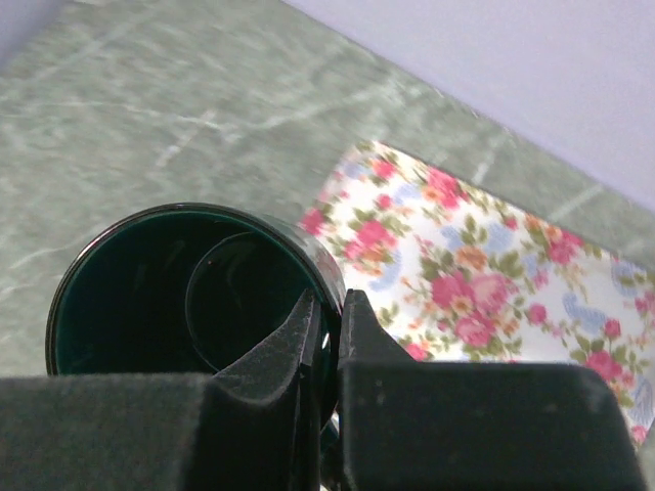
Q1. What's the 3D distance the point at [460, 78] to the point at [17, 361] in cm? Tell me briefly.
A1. About 48.7 cm, straight-line.

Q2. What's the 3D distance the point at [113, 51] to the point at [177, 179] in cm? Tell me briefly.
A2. About 20.1 cm, straight-line.

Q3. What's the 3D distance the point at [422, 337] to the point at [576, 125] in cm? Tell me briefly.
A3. About 20.3 cm, straight-line.

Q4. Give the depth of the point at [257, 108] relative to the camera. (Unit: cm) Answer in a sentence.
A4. The point at [257, 108] sits about 45.5 cm away.

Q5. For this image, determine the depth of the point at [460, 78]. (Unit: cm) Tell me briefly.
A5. Approximately 38.6 cm.

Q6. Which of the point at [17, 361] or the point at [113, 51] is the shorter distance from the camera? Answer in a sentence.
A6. The point at [17, 361] is nearer.

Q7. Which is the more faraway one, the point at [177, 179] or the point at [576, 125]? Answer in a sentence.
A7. It would be the point at [177, 179].

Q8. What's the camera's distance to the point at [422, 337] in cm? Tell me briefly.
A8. 34.9 cm.

